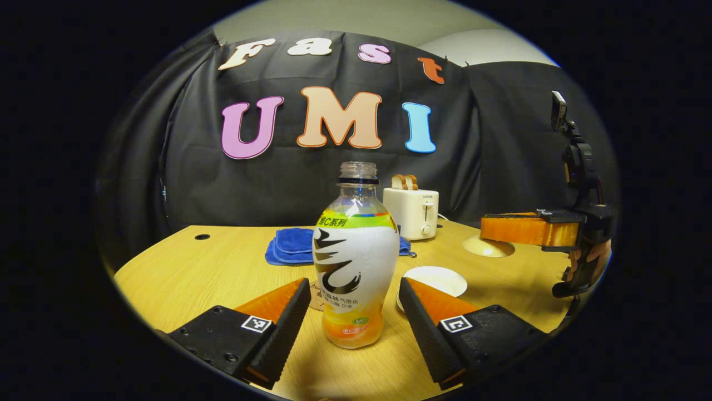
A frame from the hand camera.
Is the point at (282, 282) nearer to the camera than the point at (270, 176), or the other way round? point at (282, 282)
What's nearer the camera in this picture, the point at (236, 267) or the point at (331, 191)? point at (236, 267)
How much distance lies between the point at (291, 195) and the point at (282, 282), point to point? I need it in m. Just the number. 0.448
Say whether the point at (296, 104) is located less than 1 m from the camera that shot this. True or false? True.
Find the distance between the point at (309, 132) and the camera. I need it in m. Just the number. 0.616
